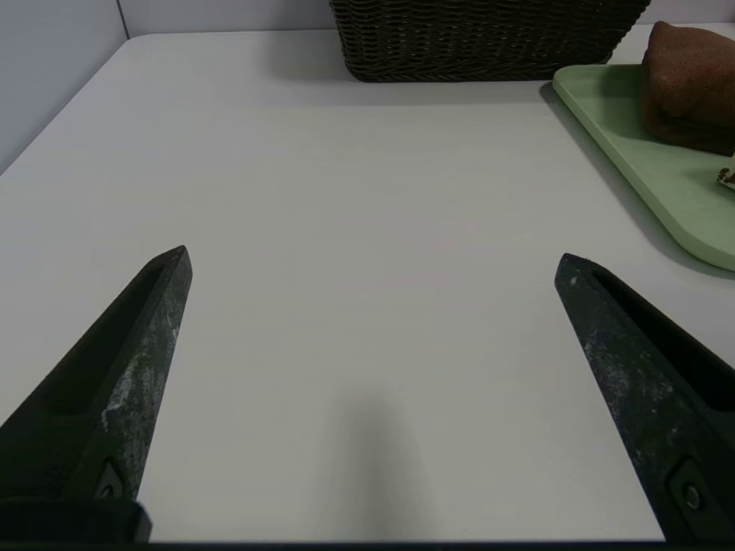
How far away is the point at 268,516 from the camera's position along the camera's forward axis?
0.551 ft

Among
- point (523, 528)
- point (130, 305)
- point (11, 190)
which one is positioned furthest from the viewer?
point (11, 190)

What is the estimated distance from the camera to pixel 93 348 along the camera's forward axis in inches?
3.26

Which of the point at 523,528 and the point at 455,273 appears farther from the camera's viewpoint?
the point at 455,273

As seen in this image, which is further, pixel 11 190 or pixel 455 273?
pixel 11 190

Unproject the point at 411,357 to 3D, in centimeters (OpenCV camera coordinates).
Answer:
(1.9, 3.6, 22.1)

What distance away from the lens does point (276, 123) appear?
38.9 cm

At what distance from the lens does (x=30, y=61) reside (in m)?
0.37

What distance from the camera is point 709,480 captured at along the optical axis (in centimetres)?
7.5

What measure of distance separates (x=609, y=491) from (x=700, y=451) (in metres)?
0.12

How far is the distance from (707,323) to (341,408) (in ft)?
0.58

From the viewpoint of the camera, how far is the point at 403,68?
439 mm

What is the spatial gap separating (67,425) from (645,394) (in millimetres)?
96

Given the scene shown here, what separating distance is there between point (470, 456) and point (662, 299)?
13.6 cm

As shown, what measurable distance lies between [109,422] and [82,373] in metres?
0.01

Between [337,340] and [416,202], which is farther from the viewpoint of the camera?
[416,202]

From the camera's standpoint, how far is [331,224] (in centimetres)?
29.2

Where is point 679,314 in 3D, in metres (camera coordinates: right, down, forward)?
(0.148, 0.019, 0.243)

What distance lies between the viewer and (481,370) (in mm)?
217

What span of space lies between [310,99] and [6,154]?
0.778ft

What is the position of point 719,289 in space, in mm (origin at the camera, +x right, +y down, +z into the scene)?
(175, 7, 256)

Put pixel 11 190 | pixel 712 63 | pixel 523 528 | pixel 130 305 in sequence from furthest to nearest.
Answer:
pixel 712 63 > pixel 11 190 > pixel 523 528 > pixel 130 305

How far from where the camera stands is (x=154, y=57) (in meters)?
0.51
